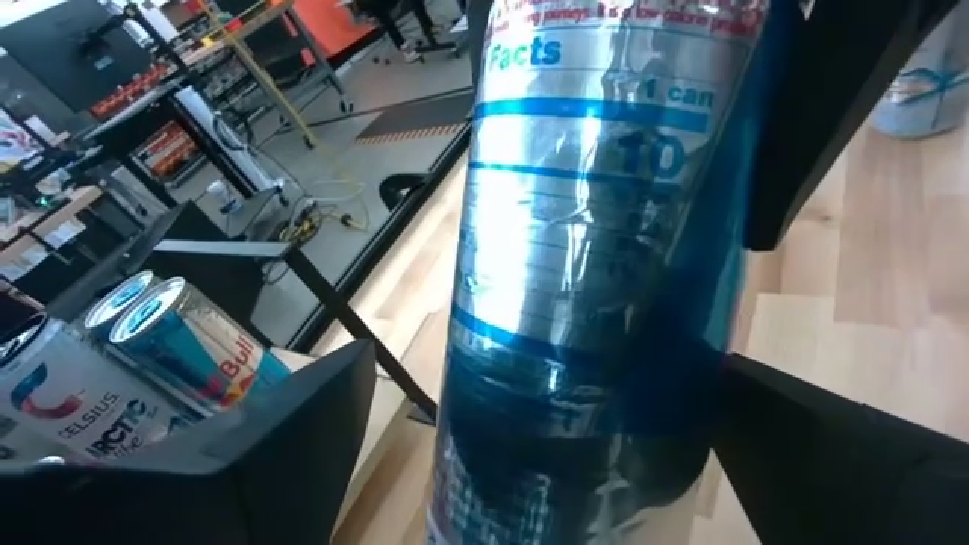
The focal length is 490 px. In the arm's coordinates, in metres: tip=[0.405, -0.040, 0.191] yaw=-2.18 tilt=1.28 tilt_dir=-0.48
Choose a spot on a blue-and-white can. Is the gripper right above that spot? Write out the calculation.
Blue-and-white can: pixel (176, 333)
Where the gripper would land: (534, 362)
Gap right in the image ≈ -0.227 m
Gap up in the image ≈ 0.131 m
Image right, in the arm's axes = (cos(yaw), sin(yaw)) = (cos(-2.18), sin(-2.18)) = (-0.572, -0.820)
Image up, in the arm's axes = (-sin(yaw), cos(yaw)) = (0.820, -0.572)
Move = gap right * image right + gap up * image up = -0.227 * (-0.572, -0.820) + 0.131 * (0.820, -0.572) = (0.237, 0.111) m
Goal = tip + move = (0.405, -0.040) + (0.237, 0.111) = (0.642, 0.071) m
Distance to move = sqrt(0.237^2 + 0.111^2) = 0.262 m
Lined up (within 0.02 m)? 0.262 >= 0.02, so no
